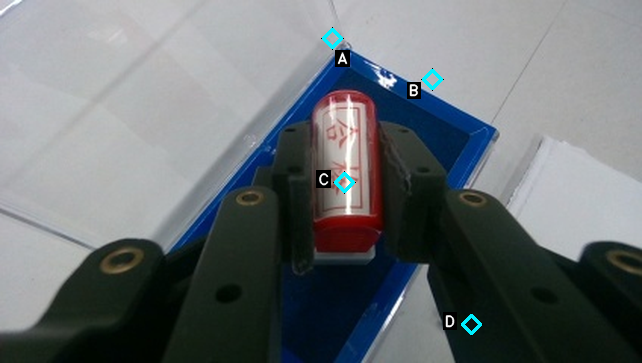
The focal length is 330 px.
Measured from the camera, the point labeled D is 64 mm away.
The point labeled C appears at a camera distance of 95 mm.
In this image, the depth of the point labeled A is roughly 184 mm.
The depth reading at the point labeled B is 174 mm.
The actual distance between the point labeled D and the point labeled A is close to 163 mm.
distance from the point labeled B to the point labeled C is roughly 109 mm
